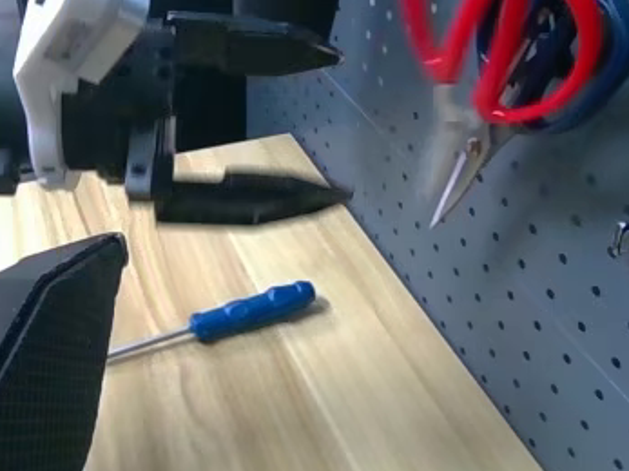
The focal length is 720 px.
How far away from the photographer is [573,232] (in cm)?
33.7

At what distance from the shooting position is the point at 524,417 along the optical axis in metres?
0.42

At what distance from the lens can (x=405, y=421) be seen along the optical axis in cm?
43.3

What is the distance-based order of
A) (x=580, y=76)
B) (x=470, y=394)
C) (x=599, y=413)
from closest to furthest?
(x=580, y=76) → (x=599, y=413) → (x=470, y=394)

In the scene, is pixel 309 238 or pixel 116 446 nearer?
pixel 116 446

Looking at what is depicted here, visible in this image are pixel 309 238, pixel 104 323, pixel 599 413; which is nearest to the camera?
pixel 104 323

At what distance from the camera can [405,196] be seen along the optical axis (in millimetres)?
498

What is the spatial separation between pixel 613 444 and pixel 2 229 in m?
0.45

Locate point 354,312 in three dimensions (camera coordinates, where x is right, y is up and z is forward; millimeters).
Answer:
(28, -53, 501)

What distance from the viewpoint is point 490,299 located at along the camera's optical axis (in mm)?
422

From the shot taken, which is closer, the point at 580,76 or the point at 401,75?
the point at 580,76

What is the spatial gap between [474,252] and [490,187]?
51 mm

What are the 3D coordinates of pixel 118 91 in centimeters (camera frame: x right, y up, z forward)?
(-7.3, 5.4, 26.3)

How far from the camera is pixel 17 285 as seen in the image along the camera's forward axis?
0.264 feet

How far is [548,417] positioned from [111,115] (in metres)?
0.28

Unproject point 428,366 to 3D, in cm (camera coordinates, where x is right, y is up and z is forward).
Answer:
(7.4, -8.4, 46.8)

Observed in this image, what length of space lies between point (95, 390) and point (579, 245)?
286 millimetres

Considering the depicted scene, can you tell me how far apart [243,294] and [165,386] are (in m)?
0.09

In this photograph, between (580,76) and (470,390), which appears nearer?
(580,76)

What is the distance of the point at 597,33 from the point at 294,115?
1.402 ft

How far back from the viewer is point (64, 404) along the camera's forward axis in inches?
3.24

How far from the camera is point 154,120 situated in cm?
26.9

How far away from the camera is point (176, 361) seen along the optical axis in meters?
0.46
